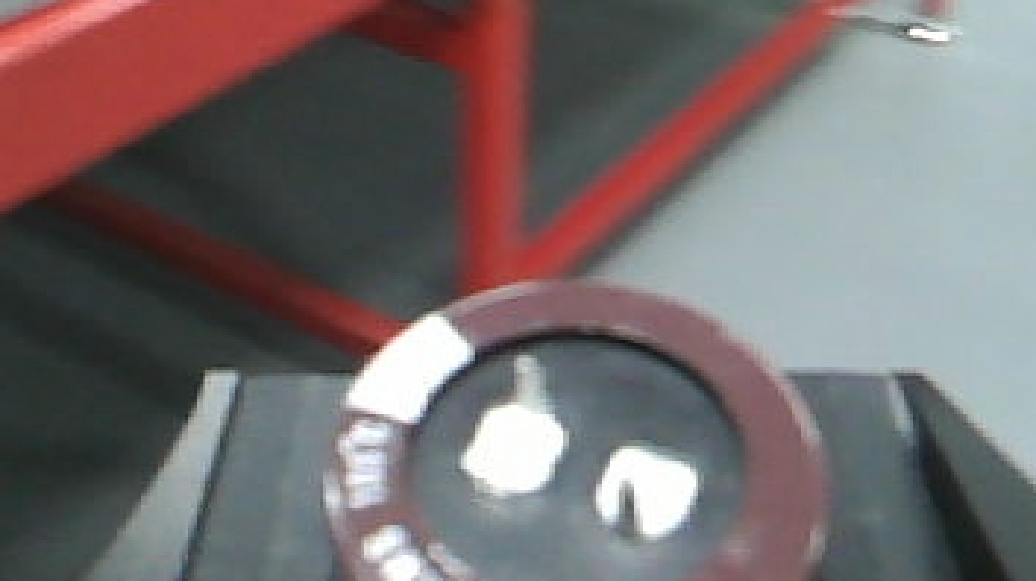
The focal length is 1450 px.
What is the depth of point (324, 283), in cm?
196.4
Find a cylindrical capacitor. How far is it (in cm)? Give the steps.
Position in the image: (573, 485)
Edge pixels: (336, 558), (817, 558)
Size in pixels = 817 - 336 = 481 px
Actual size ~ 3.0 cm
Distance from the camera = focal length * actual size / size in pixels = 1450 * 3.0 / 481 = 9.0 cm
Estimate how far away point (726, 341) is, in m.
0.105
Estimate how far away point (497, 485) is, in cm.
9.5
